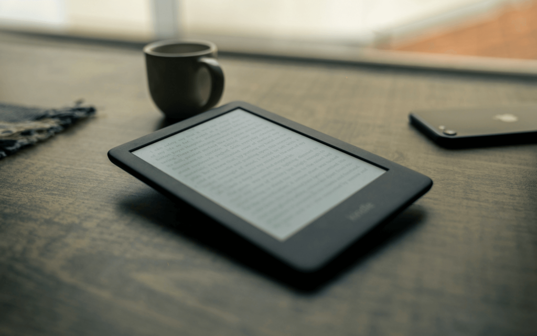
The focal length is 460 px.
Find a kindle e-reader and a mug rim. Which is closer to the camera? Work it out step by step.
Kindle e-reader: at (274, 179), depth ≈ 26.4 cm
Mug rim: at (179, 41), depth ≈ 40.9 cm
Comparison: 26.4 < 40.9
Closer to the camera: kindle e-reader
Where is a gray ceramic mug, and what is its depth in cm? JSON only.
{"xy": [183, 76], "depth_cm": 36.9}
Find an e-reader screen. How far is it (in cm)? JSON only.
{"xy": [261, 171], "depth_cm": 27.2}
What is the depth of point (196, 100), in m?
0.38
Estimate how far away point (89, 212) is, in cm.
26.8
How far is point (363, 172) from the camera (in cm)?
27.2
